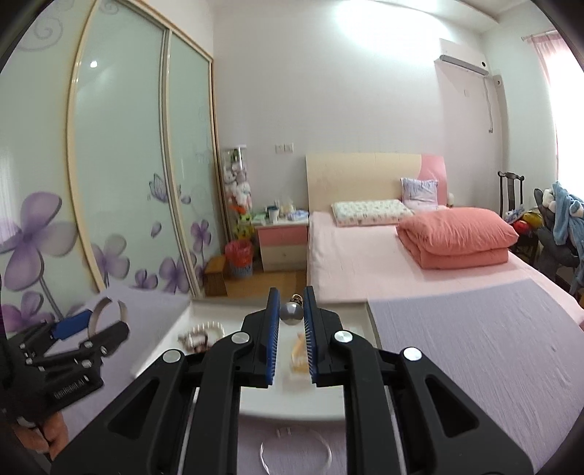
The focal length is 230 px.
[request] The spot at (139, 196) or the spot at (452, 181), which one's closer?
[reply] The spot at (139, 196)
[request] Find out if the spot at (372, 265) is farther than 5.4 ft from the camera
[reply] No
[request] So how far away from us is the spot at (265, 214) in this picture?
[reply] Approx. 7.0 ft
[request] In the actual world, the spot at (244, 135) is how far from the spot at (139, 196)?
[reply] Approx. 4.3 ft
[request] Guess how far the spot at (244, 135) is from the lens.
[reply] Approx. 6.7 ft
